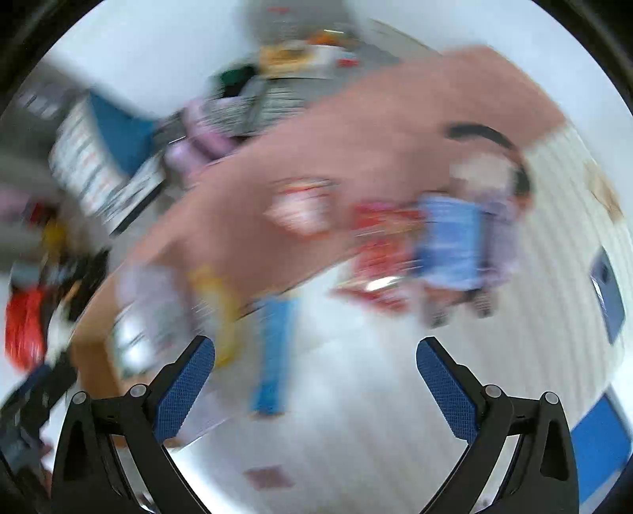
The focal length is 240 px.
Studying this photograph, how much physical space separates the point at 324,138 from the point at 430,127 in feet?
0.519

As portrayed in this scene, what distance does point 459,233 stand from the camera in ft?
0.761

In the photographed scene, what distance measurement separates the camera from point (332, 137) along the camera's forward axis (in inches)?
12.34

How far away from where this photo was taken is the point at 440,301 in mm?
259

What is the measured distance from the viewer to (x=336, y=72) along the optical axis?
2.171ft

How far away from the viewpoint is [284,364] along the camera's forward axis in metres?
0.293

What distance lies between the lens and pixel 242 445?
0.305 metres

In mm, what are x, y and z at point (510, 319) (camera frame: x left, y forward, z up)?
(-253, 232, -63)

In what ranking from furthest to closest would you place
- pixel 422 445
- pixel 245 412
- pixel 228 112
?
1. pixel 228 112
2. pixel 245 412
3. pixel 422 445

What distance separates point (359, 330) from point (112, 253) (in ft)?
7.005

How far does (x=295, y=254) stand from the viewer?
1.018 feet

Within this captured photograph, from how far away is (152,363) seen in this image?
0.303 meters

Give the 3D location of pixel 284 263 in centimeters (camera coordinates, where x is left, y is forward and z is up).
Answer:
(3.6, 31.3, 0.9)

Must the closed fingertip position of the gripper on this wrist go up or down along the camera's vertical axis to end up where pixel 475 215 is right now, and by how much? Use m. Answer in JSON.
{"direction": "up", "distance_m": 0.097}

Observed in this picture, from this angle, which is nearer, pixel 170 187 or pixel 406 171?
pixel 406 171

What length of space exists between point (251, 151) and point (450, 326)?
374mm

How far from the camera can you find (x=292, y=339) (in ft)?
0.987

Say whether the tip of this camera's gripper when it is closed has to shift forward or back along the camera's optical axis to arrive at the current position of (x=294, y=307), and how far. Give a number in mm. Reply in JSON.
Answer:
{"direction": "forward", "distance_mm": 175}

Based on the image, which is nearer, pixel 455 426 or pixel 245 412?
pixel 455 426

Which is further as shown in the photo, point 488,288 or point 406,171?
point 406,171

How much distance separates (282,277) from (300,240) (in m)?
0.052

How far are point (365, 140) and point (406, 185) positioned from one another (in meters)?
0.088

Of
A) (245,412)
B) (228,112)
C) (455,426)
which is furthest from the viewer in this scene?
(228,112)

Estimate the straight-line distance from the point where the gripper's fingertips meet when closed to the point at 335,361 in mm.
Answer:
176

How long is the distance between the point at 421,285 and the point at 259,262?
20.7cm

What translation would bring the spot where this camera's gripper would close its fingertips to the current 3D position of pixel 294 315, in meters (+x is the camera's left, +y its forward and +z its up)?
(0.025, 0.174, -0.021)

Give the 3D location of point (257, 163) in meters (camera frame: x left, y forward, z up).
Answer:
(0.083, 0.337, 0.160)
